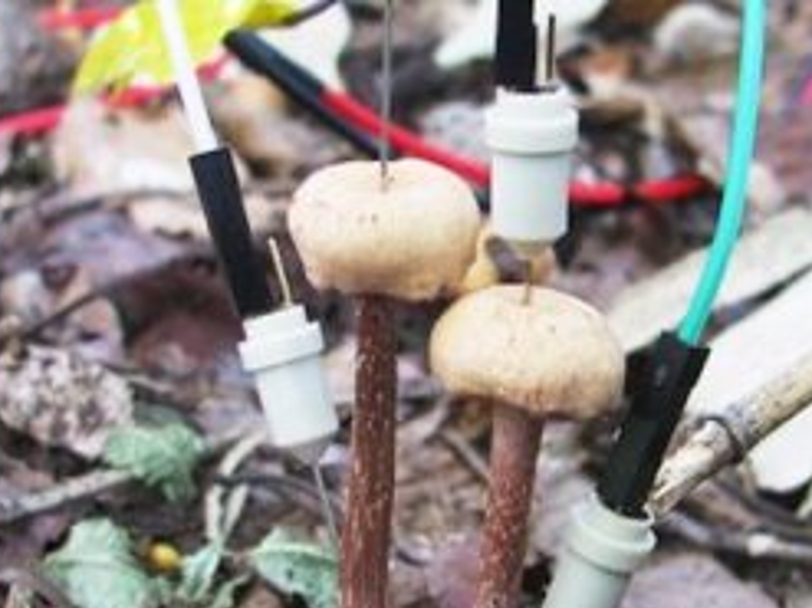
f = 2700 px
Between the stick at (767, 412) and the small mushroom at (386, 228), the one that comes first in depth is the small mushroom.
